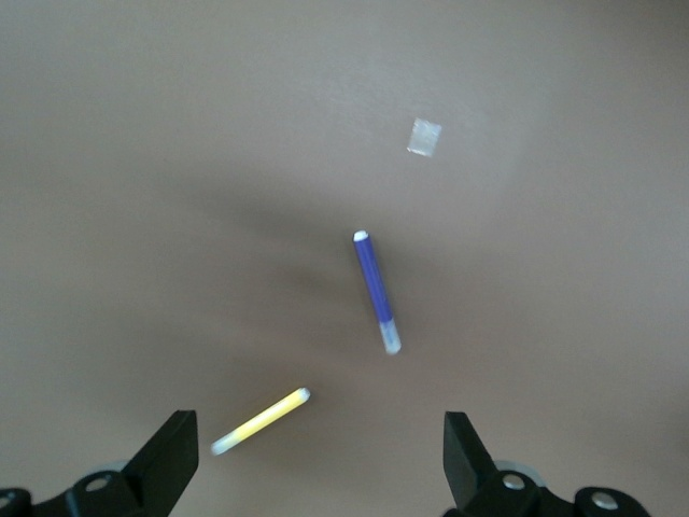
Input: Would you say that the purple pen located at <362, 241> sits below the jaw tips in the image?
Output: no
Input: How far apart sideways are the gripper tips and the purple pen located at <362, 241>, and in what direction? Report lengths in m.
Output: right: 0.024
